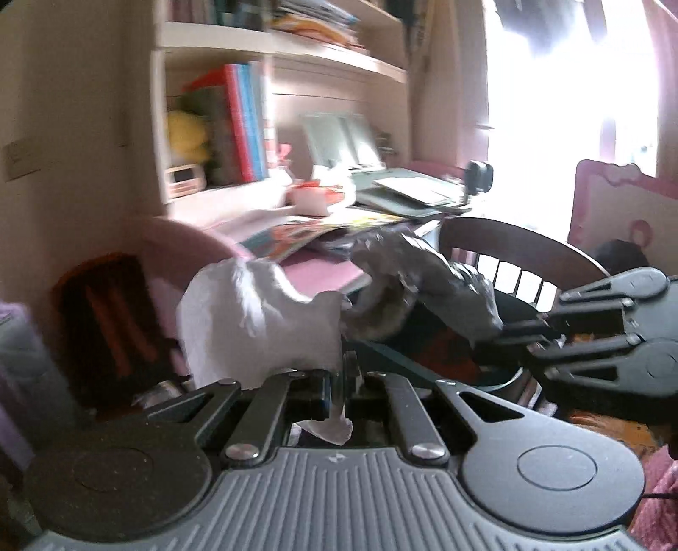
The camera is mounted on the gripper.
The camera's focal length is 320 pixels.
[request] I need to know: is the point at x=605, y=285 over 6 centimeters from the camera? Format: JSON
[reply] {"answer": true}
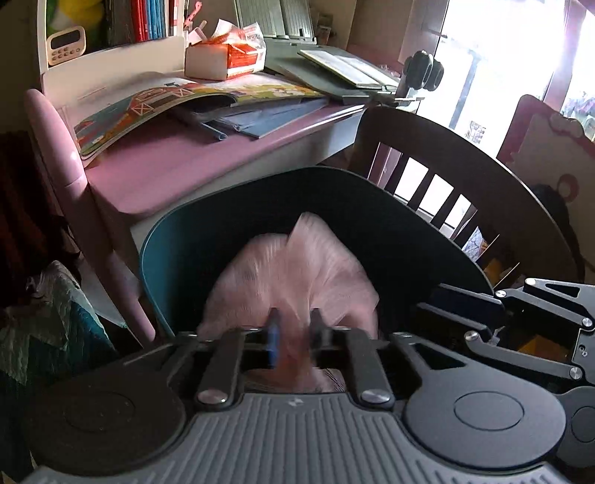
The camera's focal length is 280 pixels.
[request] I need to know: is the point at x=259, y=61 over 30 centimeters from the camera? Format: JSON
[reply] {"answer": true}
